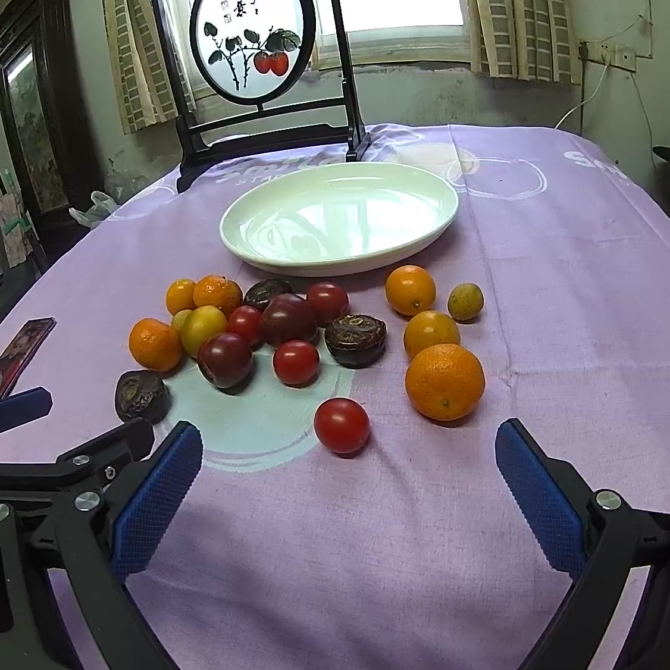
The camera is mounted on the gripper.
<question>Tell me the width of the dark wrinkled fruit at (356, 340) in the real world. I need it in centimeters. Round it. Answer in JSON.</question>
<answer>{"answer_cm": 4}</answer>
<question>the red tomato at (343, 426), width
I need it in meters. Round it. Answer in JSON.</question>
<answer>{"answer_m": 0.03}</answer>
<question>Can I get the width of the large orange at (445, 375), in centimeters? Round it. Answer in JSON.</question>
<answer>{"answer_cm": 4}</answer>
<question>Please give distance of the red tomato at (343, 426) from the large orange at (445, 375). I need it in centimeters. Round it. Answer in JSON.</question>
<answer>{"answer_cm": 6}</answer>
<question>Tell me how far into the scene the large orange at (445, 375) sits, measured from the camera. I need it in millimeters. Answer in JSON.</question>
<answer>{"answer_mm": 186}</answer>
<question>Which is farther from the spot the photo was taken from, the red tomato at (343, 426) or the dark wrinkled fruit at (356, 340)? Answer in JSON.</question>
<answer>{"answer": "dark wrinkled fruit"}</answer>
